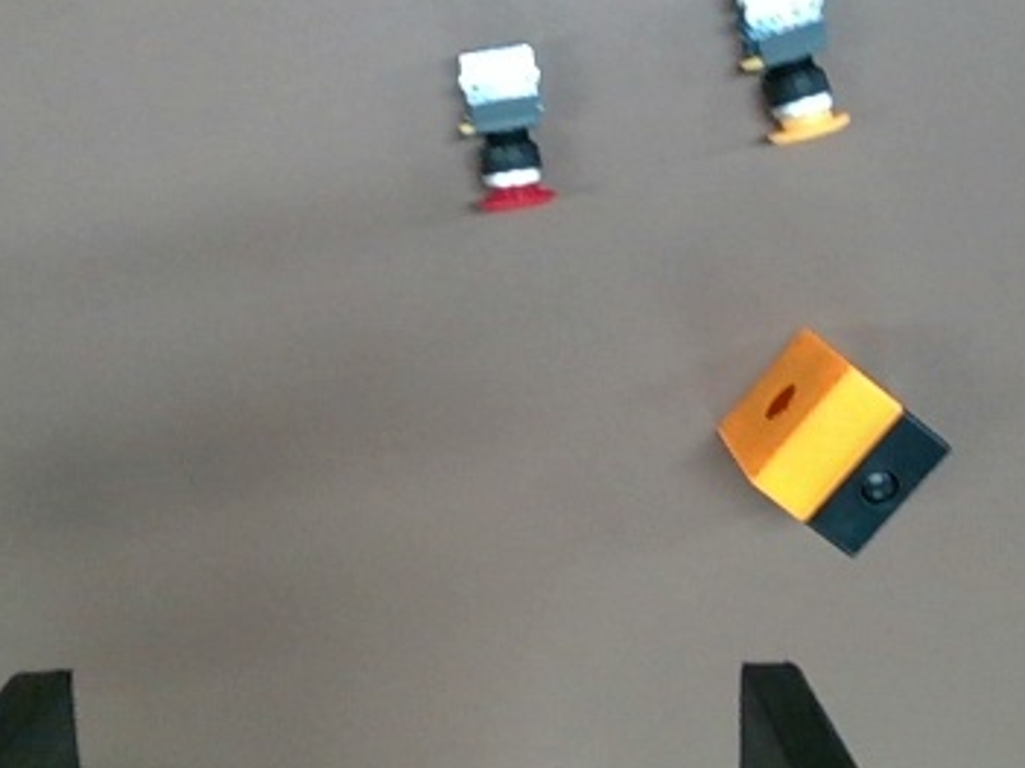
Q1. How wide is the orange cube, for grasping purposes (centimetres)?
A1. around 8.9 cm

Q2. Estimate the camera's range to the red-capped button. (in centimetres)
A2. around 53.9 cm

